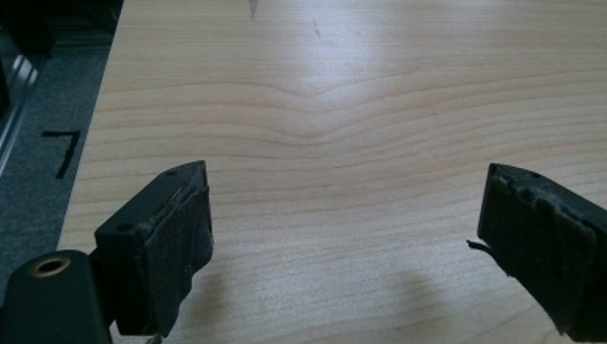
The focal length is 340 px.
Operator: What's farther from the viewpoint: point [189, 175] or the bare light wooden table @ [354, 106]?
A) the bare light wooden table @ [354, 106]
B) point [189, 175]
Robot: A) the bare light wooden table @ [354, 106]
